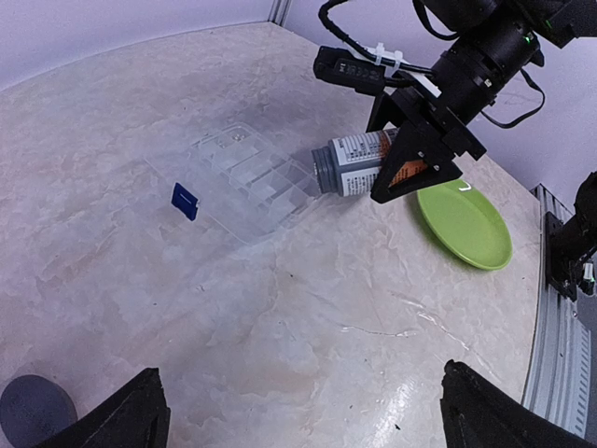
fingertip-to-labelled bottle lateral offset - 1.6 inches right.
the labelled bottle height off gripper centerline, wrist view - 0.6 inches up.
